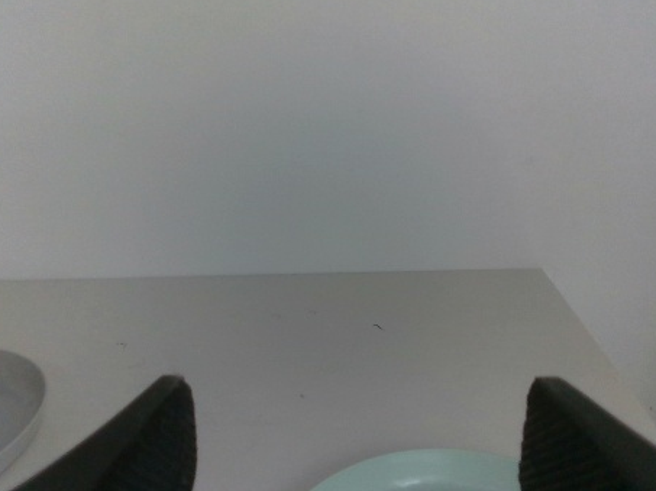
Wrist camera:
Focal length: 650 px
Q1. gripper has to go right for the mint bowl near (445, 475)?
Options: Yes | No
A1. Yes

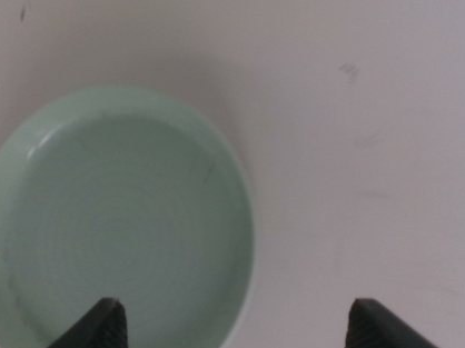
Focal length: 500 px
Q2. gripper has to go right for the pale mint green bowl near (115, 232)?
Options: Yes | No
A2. No

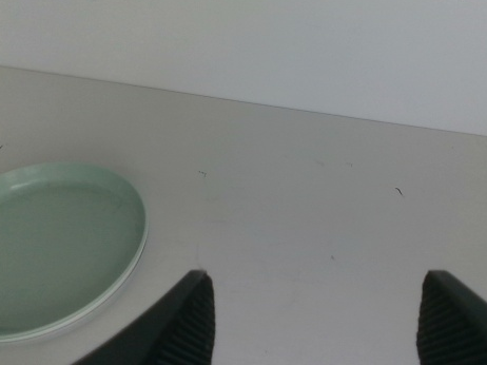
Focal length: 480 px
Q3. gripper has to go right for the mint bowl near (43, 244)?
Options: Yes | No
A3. No

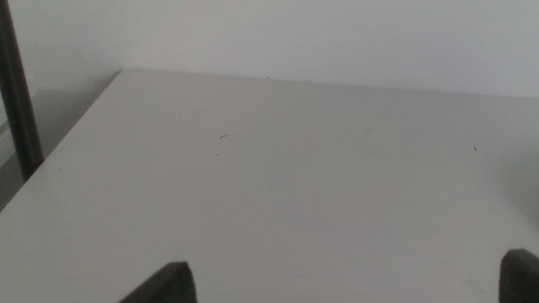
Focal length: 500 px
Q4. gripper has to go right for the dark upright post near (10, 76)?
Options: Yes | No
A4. No

